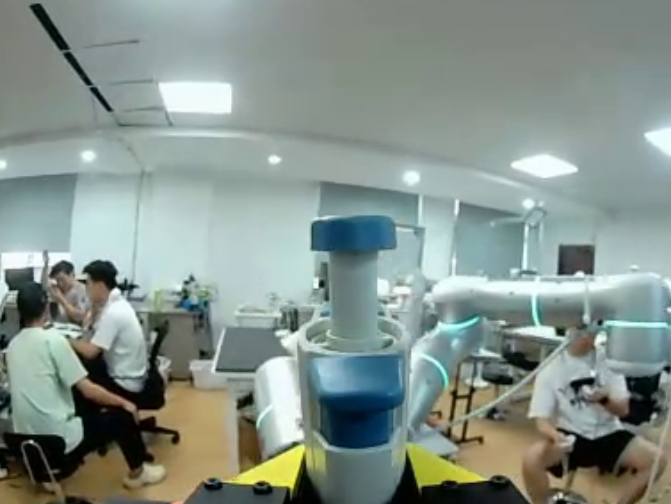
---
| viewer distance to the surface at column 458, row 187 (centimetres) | 540 |
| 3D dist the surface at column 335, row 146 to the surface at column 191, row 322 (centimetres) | 237 |
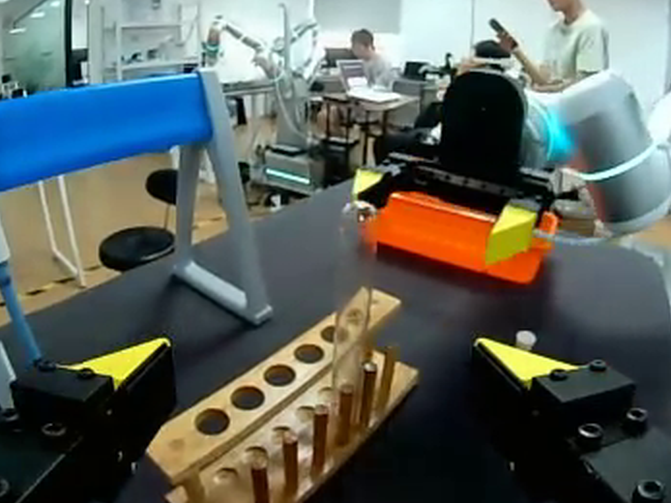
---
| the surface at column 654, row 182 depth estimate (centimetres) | 32 |
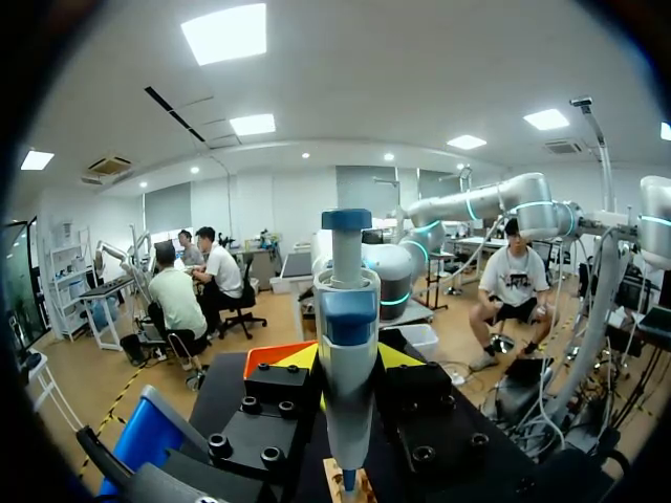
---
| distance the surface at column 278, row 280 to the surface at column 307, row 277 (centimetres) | 213 |
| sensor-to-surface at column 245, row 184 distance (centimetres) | 454 |
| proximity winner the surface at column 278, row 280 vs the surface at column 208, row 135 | surface at column 208, row 135 |
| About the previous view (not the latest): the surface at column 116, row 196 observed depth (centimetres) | 286 |
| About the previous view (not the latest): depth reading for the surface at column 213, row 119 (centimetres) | 38 |
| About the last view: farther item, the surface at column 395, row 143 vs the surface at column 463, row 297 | surface at column 395, row 143 |
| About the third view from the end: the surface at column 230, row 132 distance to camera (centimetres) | 362 |
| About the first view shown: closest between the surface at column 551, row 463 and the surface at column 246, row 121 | surface at column 551, row 463 |
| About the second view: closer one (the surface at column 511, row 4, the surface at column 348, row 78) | surface at column 348, row 78 |
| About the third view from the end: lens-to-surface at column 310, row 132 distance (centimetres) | 384 |
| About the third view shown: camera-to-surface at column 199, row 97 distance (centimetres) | 143 |
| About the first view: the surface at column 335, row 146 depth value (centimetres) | 394 |
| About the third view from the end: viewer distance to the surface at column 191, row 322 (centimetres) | 365 |
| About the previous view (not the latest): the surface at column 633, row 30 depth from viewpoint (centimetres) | 345 |
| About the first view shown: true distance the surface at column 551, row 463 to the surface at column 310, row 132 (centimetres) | 358 |
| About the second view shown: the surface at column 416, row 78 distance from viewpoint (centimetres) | 489 |
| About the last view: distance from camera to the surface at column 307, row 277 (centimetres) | 177 |
